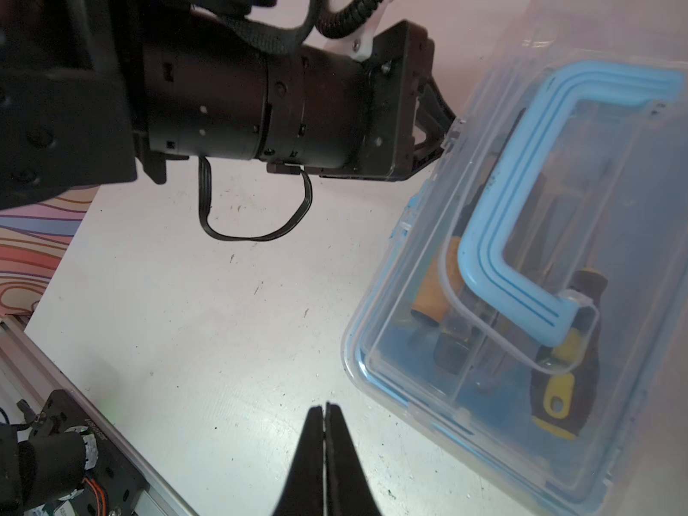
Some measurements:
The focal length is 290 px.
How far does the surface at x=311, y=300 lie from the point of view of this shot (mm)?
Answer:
311 mm
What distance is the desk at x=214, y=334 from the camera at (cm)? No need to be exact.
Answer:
33 cm
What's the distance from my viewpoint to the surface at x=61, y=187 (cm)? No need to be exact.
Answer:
9 cm
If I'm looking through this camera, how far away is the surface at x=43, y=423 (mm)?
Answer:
348 mm
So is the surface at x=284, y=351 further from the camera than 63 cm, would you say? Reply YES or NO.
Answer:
NO
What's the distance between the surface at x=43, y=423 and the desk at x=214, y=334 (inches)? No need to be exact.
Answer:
11 in
